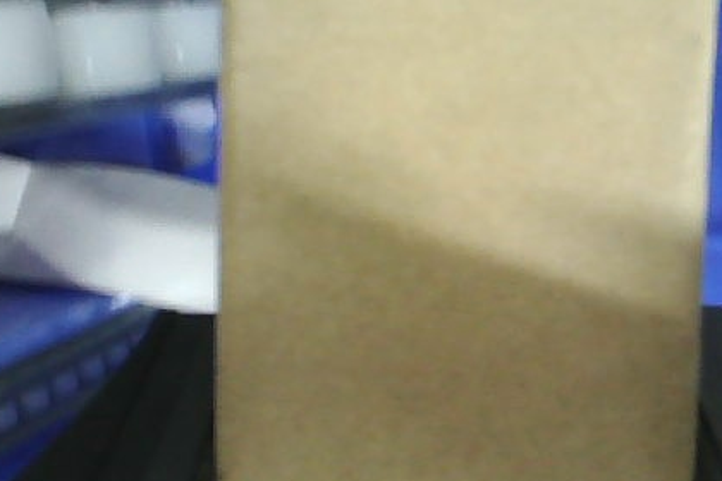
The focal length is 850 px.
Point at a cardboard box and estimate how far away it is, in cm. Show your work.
Pixel: (468, 95)
Opposite edges: (222, 163), (707, 163)
Span in pixels = 707 - 222 = 485 px
Physical span ≈ 4.8 cm
Distance from the camera = focal length · physical span / span in pixels = 850 · 4.8 / 485 = 8.4 cm
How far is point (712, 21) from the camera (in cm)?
8.4
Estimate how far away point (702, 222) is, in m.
0.085
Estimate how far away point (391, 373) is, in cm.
8.4
